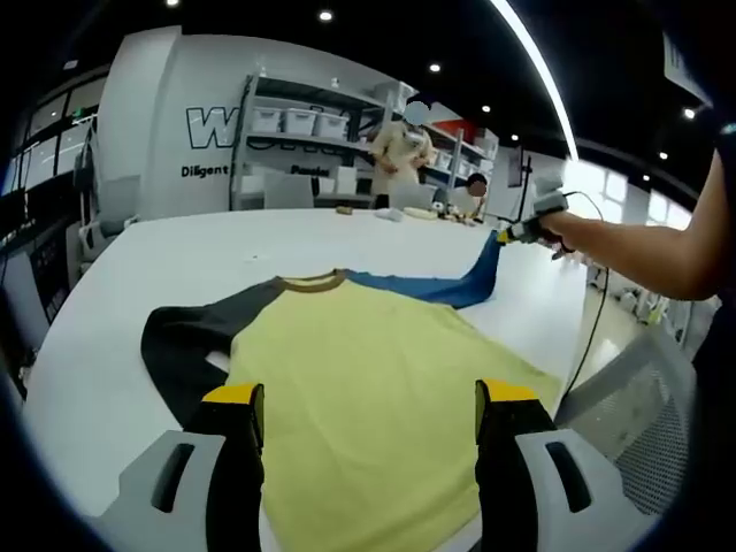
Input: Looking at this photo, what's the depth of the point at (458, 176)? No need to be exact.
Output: It's roughly 3.6 m from the lens.
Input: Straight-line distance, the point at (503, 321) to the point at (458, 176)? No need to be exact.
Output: Approximately 3.8 m.
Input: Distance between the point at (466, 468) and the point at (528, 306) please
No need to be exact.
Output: About 0.4 m.
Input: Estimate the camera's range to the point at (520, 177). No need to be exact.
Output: I'd say 1.6 m.
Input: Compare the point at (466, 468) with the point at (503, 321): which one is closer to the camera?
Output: It looks like the point at (466, 468) is nearer.
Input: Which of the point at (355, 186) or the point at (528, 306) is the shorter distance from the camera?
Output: The point at (528, 306) is the nearer one.
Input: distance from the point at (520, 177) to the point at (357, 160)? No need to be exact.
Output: Roughly 2.1 m.
